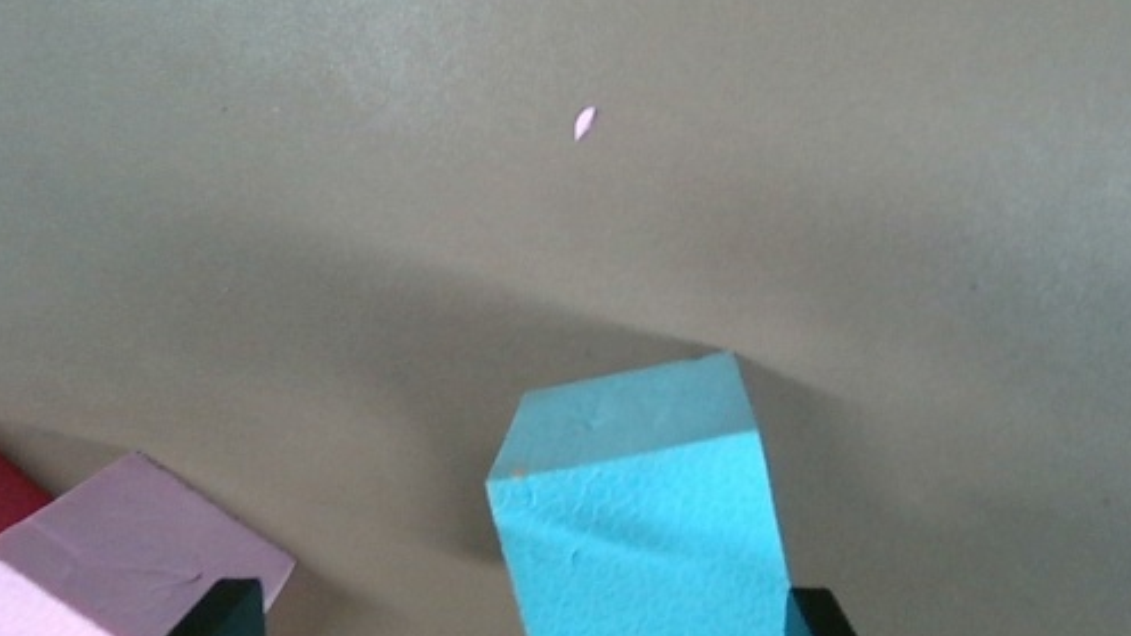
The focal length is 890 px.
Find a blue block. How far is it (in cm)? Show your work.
Position in the image: (628, 482)
Opposite edges: (509, 566), (773, 514)
Size in the image = √((773 − 509)² + (566 − 514)²) = 269 px
Actual size ≈ 5.7 cm
Depth = focal length × actual size ÷ size in the image = 890 × 5.7 ÷ 269 = 18.9 cm
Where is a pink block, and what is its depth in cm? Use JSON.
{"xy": [64, 600], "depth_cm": 20.6}
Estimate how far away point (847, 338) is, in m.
0.24
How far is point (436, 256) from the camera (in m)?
0.24
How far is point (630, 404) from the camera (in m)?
0.22
